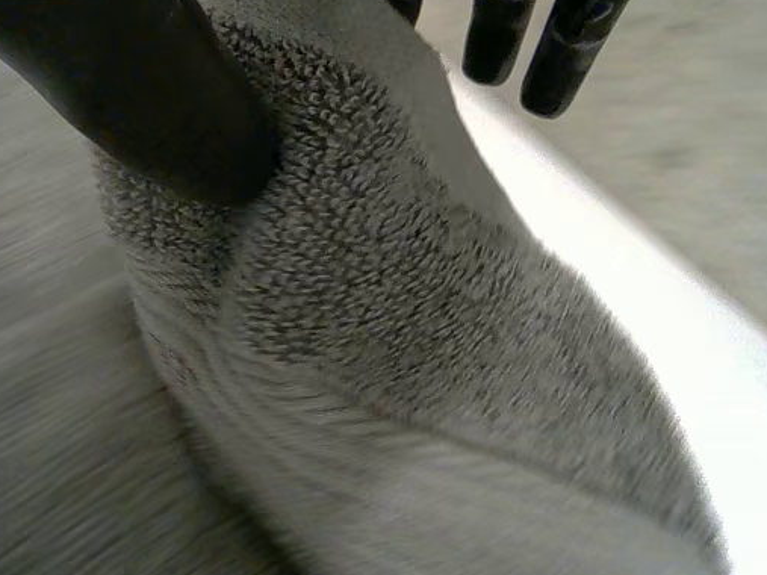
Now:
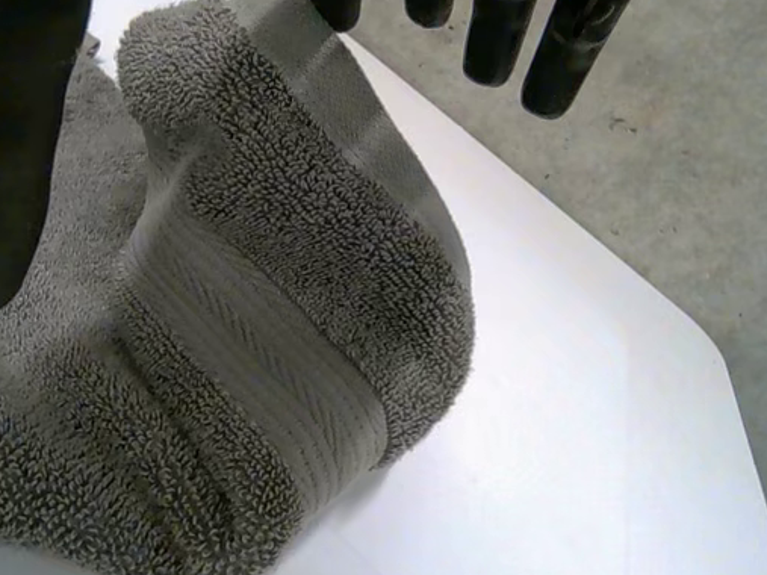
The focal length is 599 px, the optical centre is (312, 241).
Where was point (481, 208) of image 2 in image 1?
[734, 376]
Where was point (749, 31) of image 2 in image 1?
out of view
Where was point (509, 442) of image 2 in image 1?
out of view
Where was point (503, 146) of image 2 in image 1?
[734, 289]
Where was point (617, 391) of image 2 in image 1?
out of view
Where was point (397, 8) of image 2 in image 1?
[607, 128]
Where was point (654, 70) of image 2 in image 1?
out of view
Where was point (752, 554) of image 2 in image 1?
out of view
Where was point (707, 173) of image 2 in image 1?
out of view
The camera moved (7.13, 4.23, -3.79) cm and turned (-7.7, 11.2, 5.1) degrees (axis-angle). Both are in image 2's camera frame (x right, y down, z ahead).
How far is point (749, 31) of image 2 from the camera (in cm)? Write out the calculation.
Match in image 1: out of view, so can't triangulate
Estimated depth ≈ 54.4 cm
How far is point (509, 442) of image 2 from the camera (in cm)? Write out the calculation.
Match in image 1: out of view, so can't triangulate
Estimated depth ≈ 29.7 cm
